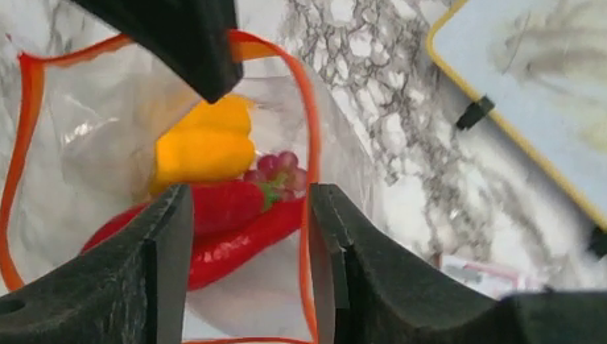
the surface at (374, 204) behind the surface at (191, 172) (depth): 0.081 metres
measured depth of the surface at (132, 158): 0.432 metres
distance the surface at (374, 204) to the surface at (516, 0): 0.210 metres
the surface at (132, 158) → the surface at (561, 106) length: 0.348 metres
